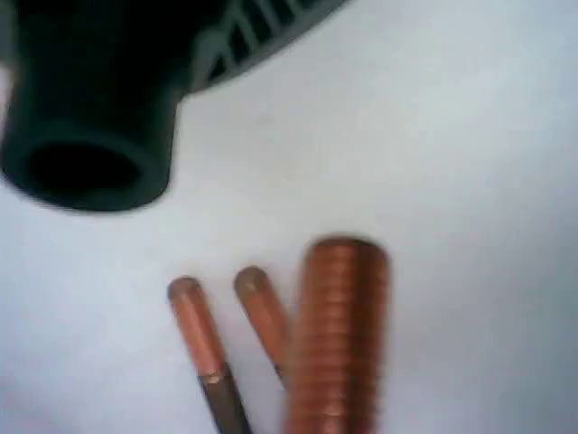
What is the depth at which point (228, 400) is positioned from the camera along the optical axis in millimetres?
179

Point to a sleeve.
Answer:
[86,149]

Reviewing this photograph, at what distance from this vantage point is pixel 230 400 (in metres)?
0.180
